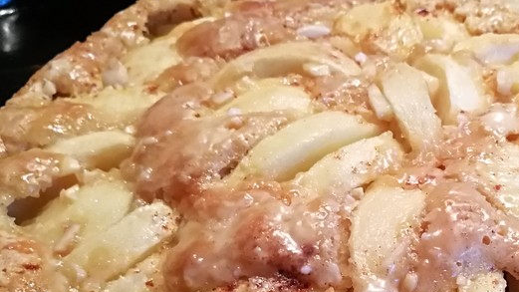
(1) What distance separates the pale apple wedge near (302, 145) from the camera?
Solution: 398 mm.
